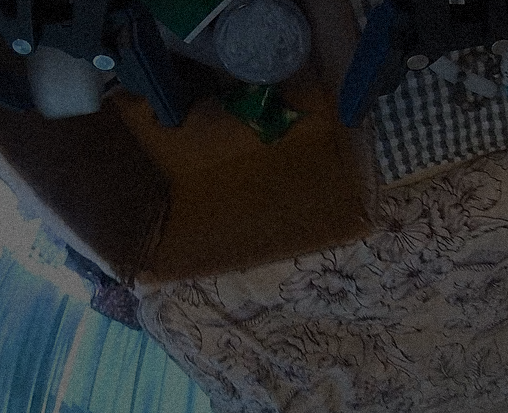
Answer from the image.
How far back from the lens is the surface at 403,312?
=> About 398 mm from the camera.
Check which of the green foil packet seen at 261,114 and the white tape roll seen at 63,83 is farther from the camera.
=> The green foil packet is more distant.
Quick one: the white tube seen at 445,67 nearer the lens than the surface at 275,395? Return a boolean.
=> true
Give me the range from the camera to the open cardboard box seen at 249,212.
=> 262 mm.
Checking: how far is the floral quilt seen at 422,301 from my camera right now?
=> I'd estimate 387 mm.
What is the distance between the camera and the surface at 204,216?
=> 288 mm or so.
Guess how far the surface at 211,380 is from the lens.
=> Somewhere near 551 mm.
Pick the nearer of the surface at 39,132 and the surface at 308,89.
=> The closer one is the surface at 39,132.
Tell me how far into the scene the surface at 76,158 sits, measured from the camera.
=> The depth is 233 mm.
